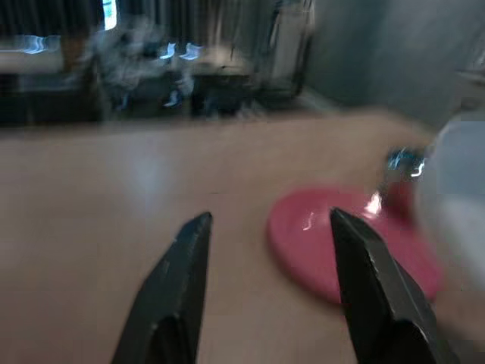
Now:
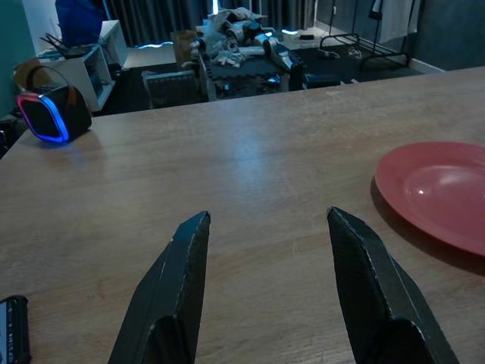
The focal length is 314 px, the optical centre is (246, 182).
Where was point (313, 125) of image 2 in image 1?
[208, 166]
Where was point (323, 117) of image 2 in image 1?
[218, 158]
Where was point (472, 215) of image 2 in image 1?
hidden
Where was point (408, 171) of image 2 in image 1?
[295, 218]
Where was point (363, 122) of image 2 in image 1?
[256, 164]
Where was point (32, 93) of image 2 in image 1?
out of view
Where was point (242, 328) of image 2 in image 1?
out of view
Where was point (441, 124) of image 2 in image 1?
[322, 169]
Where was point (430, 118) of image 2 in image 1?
[313, 162]
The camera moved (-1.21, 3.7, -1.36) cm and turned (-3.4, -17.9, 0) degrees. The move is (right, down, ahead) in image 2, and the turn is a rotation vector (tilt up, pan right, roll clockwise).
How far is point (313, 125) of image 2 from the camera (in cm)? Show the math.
Match in image 1: (208, 166)
Lens distortion: small
With the camera's turn undone = (208, 166) rotated by (3.4, 17.9, 0) degrees = (307, 147)
Shift in y = 147 - 125 = 22 px
Pixels from centre = 147 - 182 = -35 px
Depth = (focal length × move down - pixels from centre × move ahead) / shift = (314 × 3.7 - (-35) × (-1.36)) / 22 = (1161.8 - 47.6) / 22 = 1114.2 / 22 = 50.6 cm
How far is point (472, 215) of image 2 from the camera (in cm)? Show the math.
Match in image 1: hidden, so can't triangulate
Estimated depth ≈ 31.5 cm
